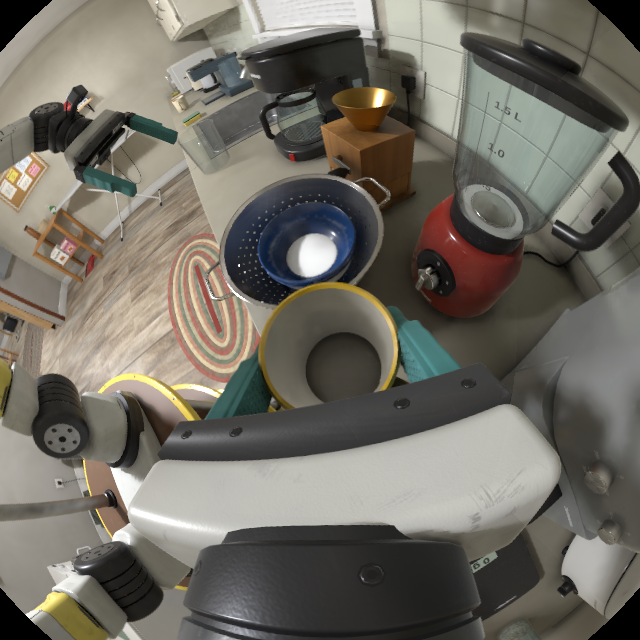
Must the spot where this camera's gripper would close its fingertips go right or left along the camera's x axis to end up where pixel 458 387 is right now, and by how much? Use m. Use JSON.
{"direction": "right", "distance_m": 0.031}

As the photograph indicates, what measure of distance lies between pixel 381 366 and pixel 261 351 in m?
0.118

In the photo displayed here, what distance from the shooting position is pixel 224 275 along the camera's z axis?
1.087 ft

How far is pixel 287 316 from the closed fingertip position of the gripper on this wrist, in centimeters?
4.0

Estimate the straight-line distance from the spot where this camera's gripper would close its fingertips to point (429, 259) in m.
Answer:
0.204

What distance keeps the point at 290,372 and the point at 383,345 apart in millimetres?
72

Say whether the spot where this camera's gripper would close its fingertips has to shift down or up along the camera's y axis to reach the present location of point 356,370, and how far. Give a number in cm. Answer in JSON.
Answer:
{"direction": "down", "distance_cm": 3.3}

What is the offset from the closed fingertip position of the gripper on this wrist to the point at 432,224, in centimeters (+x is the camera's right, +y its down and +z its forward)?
(14.1, -13.8, 10.8)

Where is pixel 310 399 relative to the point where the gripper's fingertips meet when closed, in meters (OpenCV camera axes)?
(-0.016, 0.050, 0.005)

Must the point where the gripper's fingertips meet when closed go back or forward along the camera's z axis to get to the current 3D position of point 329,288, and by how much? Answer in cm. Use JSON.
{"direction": "back", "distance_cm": 3.5}

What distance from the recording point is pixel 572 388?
140 mm

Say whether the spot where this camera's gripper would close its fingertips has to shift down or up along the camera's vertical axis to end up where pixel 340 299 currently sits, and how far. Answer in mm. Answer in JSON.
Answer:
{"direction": "up", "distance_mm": 25}

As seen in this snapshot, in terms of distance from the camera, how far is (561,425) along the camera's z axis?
14.2cm

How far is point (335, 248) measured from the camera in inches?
15.55

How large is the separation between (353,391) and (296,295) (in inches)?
4.36

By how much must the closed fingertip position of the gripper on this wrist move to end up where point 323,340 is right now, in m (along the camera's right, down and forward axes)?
(-0.005, 0.007, 0.051)

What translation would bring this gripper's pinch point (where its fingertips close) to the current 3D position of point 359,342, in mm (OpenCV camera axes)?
(28, 9, 44)

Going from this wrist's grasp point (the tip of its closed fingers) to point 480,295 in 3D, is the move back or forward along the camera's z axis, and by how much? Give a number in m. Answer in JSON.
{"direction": "forward", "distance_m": 0.099}

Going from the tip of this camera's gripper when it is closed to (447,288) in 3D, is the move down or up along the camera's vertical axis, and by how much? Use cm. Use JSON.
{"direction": "up", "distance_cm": 5.4}

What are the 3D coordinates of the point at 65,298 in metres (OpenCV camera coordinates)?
(-3.441, -0.291, 2.140)
